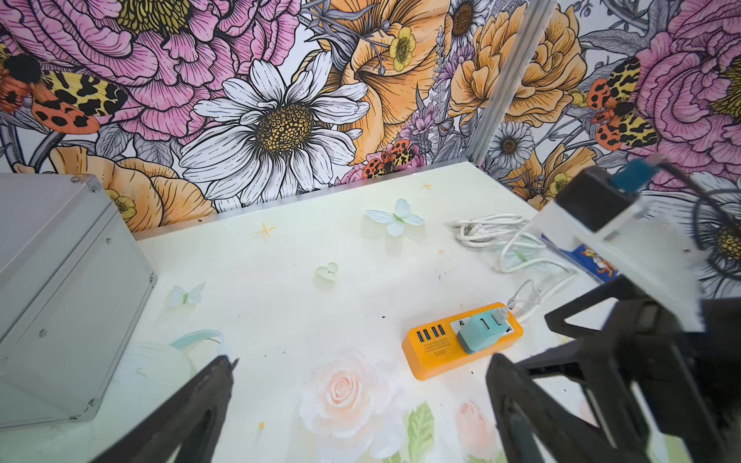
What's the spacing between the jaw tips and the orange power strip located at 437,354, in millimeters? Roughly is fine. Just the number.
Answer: 254
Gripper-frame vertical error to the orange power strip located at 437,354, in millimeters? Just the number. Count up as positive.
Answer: -185
